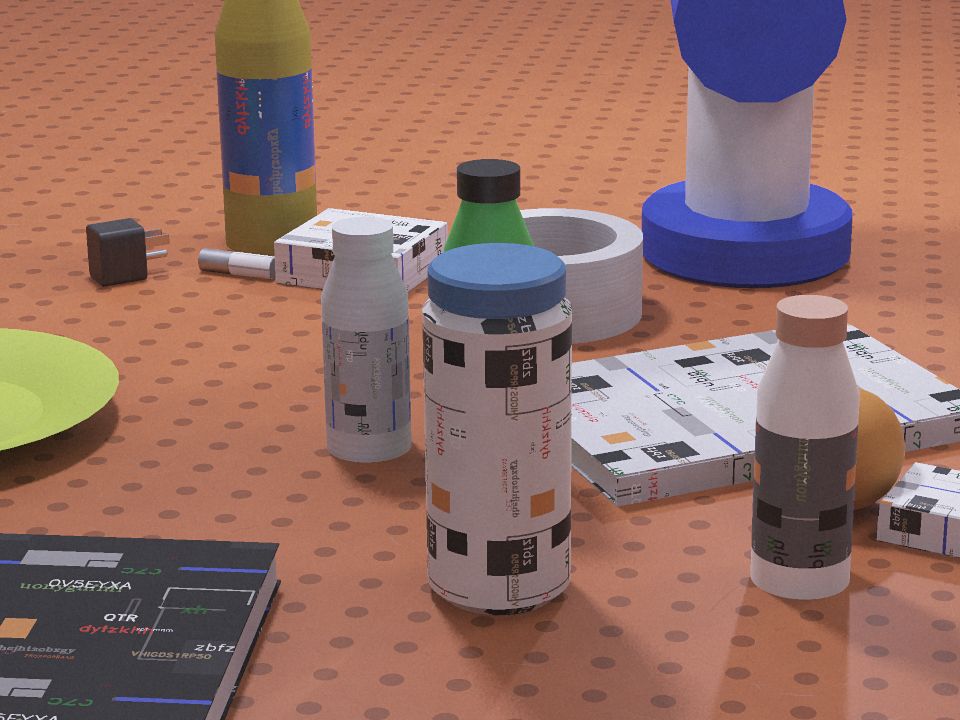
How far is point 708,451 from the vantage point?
1.08m

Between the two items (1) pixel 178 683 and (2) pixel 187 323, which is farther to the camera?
(2) pixel 187 323

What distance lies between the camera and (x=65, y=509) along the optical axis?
1.07 metres

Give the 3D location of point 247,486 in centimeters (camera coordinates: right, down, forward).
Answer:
(-11.4, 6.2, 109.1)

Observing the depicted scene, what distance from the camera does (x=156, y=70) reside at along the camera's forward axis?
189.2cm

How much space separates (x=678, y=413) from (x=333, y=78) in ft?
2.64

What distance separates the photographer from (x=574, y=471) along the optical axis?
1.10m

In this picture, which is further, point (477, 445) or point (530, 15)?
point (530, 15)

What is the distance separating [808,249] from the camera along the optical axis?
1.35 meters

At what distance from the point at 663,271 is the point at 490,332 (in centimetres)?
48.9

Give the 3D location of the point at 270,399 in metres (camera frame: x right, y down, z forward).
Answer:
(-0.112, 0.021, 1.196)

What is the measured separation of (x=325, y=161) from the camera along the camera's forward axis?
162.6cm

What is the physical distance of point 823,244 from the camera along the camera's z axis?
1357mm

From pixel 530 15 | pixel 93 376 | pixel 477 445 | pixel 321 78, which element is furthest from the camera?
pixel 530 15

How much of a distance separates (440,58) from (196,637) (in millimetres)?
1085

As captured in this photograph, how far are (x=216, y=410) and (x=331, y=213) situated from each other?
0.869ft

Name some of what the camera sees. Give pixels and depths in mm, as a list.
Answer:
- plug (121, 251): 1365 mm

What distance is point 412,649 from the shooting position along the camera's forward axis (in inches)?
36.78
